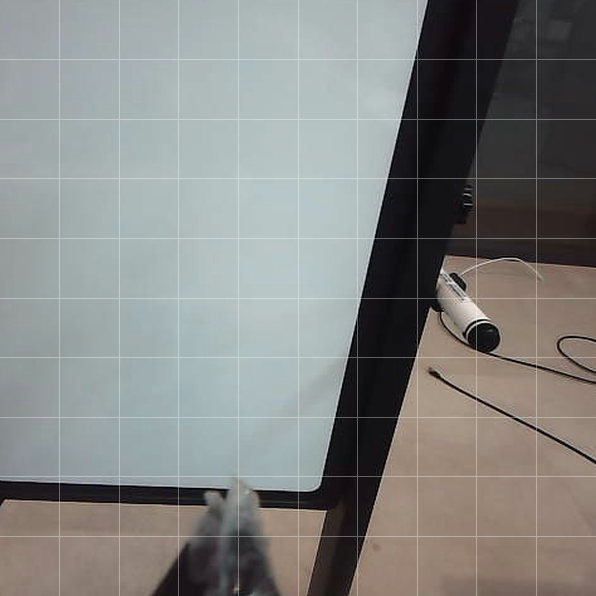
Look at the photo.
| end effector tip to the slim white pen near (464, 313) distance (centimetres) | 21.6 |
